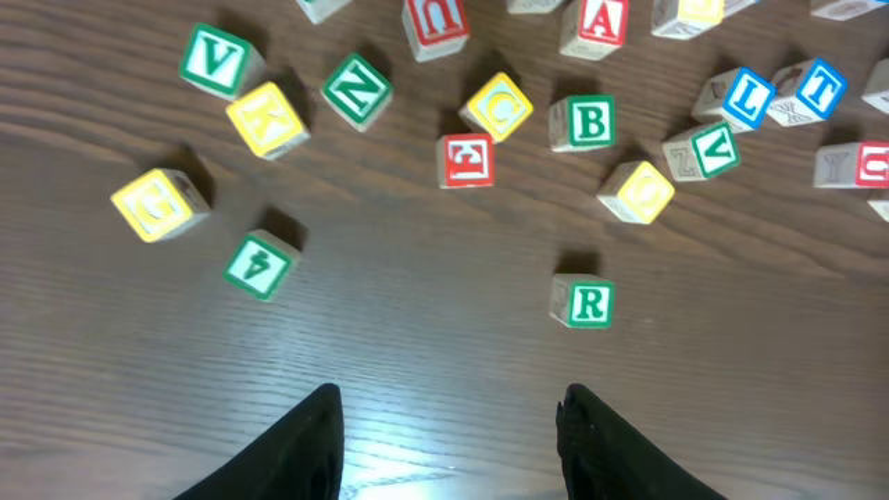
Alignment to the yellow-topped cube near (264, 117), two components please: lateral and vertical. Give it in cm. Answer: That's 9.9 centimetres to the left and 3.0 centimetres up.
What's the left-right separation from the fingertips to the green-framed cube near (224, 64), in cm? Answer: 11.8 centimetres to the left, approximately.
left or right to line up w/ the yellow block near (646, 193)? Answer: That's right.
In the approach direction, what's the distance between the fingertips and the yellow-topped cube near (264, 117), in cm? Answer: Close to 17.9 centimetres.
To point directly at the green-framed cube near (224, 64), which way does the arm need to shift in the wrist camera view, upward or downward? Answer: Up, in its own frame.
